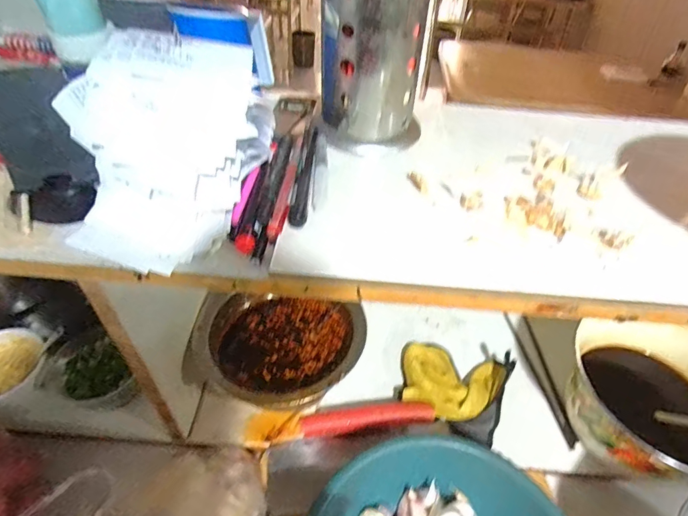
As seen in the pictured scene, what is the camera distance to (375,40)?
379mm

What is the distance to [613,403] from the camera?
0.616 meters

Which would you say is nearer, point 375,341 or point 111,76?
point 111,76

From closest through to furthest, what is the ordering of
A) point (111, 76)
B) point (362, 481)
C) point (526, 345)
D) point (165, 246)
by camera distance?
1. point (111, 76)
2. point (165, 246)
3. point (362, 481)
4. point (526, 345)

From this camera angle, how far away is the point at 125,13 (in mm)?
428

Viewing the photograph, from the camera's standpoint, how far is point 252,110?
0.345 metres

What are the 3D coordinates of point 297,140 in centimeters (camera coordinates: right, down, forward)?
(-4.7, -12.1, 44.2)

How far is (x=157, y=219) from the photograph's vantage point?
0.334 m

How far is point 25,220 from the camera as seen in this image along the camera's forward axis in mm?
355

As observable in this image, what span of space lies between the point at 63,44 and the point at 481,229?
39.9 centimetres

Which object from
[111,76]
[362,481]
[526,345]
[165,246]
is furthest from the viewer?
[526,345]

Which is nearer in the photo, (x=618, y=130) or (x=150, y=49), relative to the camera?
(x=150, y=49)

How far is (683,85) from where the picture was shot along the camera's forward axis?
2014 mm

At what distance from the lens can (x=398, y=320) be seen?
700mm

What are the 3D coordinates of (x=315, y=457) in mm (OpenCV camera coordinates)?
(-36, 262, 561)

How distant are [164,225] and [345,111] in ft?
0.690

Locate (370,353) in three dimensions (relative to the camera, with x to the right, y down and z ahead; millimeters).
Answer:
(43, 148, 665)

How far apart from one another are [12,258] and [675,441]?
2.564 ft

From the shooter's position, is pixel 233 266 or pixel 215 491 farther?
pixel 215 491

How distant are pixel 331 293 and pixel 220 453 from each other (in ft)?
1.075

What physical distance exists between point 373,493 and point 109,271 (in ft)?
1.189

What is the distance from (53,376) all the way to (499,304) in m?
0.571

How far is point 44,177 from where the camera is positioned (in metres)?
0.360
